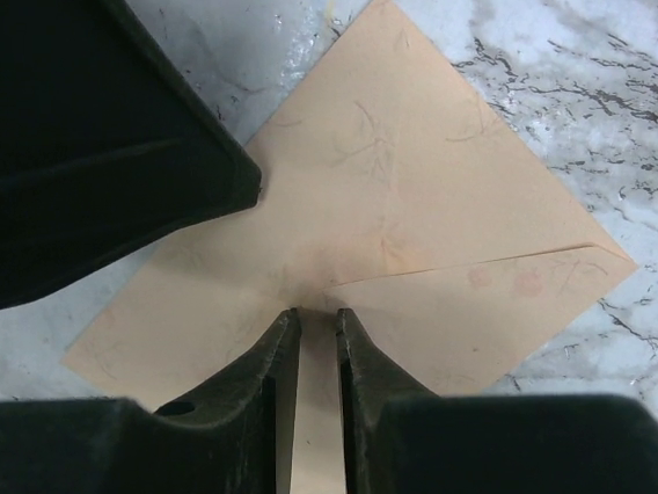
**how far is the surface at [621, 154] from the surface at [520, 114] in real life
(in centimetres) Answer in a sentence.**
The surface at [520, 114] and the surface at [621, 154] sit about 3.2 cm from each other.

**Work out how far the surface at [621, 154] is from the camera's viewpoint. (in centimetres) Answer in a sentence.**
The distance between the camera and the surface at [621, 154] comes out to 13.1 cm.

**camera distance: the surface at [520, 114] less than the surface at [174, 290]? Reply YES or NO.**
YES.

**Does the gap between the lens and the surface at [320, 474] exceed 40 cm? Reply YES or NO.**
NO.

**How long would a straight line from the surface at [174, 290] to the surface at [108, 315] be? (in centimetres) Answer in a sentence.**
The straight-line distance between the surface at [174, 290] and the surface at [108, 315] is 2.8 cm.

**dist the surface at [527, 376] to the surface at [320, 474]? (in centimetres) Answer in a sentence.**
The surface at [527, 376] and the surface at [320, 474] are 8.5 cm apart.

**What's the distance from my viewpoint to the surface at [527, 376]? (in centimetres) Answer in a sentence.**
The surface at [527, 376] sits 15.2 cm from the camera.

